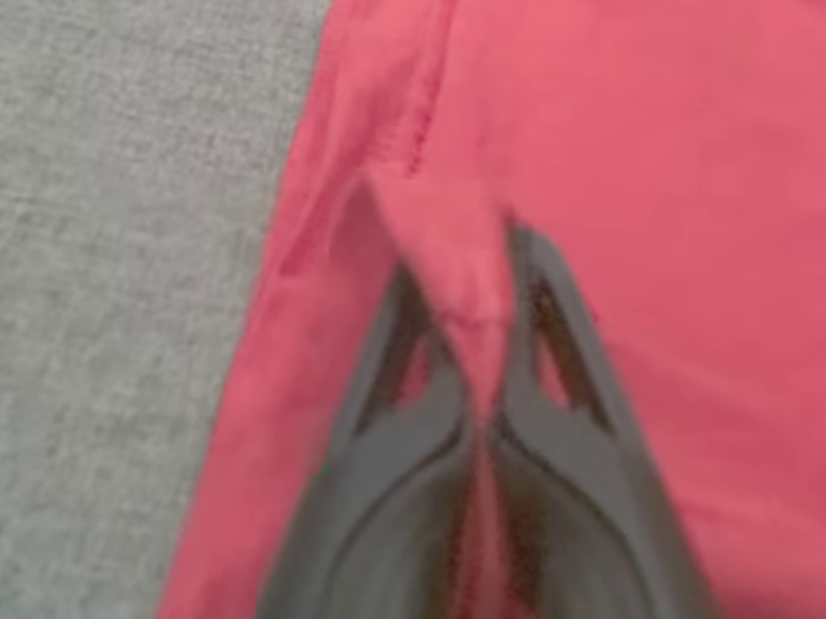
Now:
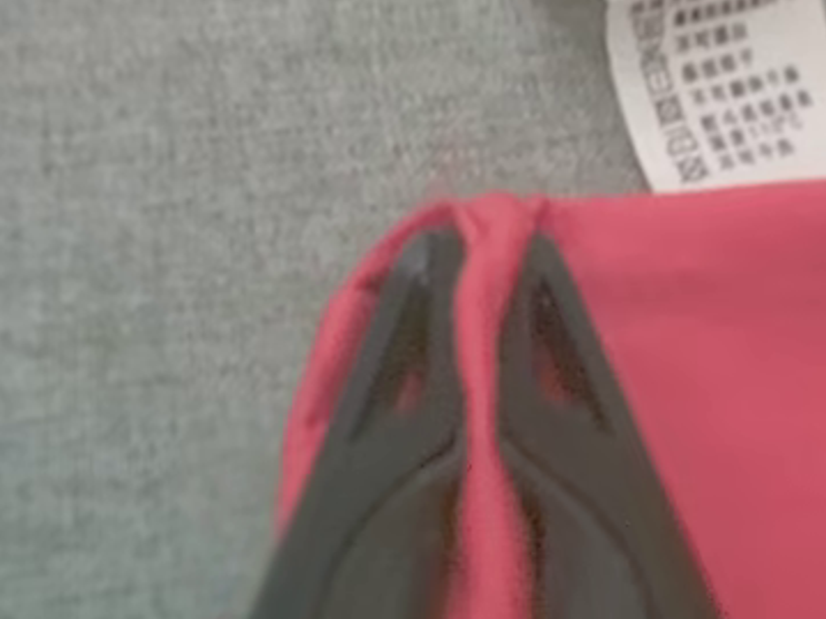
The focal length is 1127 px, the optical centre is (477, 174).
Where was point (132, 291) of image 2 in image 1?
out of view
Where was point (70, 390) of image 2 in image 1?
out of view
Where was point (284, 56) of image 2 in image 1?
out of view
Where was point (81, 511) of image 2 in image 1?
out of view
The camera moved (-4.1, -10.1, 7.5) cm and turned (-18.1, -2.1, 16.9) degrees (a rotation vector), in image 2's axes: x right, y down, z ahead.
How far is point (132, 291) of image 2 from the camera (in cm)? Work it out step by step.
In image 1: out of view, so can't triangulate
Depth by eye ≈ 11.3 cm
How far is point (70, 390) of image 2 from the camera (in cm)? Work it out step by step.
In image 1: out of view, so can't triangulate
Depth by eye ≈ 10.7 cm
